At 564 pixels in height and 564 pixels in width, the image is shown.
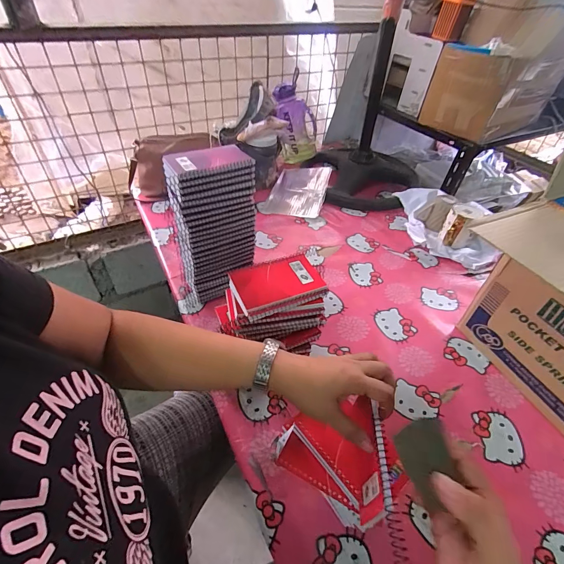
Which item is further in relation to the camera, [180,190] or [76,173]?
[76,173]

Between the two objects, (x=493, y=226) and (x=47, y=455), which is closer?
(x=47, y=455)

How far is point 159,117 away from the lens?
0.979 meters

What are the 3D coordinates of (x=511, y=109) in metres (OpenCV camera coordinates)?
(0.675, -0.507, 0.963)

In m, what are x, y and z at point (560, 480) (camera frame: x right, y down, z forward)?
(0.404, 0.288, 0.474)

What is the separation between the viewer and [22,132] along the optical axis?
84.6 centimetres

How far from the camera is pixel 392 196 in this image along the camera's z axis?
3.368ft

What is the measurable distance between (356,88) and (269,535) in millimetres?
1404

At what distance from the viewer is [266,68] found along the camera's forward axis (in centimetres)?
104.8

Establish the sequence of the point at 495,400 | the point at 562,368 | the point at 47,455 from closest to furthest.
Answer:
the point at 47,455, the point at 562,368, the point at 495,400

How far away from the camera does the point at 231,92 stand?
1.043 metres

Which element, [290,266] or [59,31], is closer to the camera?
[290,266]

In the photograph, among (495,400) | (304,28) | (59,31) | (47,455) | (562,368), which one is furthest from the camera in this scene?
(304,28)

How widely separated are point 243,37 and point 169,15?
0.555m

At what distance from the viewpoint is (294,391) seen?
35.0 cm

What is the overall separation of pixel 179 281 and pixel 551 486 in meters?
0.727

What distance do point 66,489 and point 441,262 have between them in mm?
839

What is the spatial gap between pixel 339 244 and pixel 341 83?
2.664ft

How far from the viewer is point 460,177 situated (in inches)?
41.04

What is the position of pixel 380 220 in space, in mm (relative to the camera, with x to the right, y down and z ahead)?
(290, -180, 960)

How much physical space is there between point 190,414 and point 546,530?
1.728ft

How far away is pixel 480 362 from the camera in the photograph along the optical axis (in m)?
0.612

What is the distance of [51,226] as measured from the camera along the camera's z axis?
1.018 metres
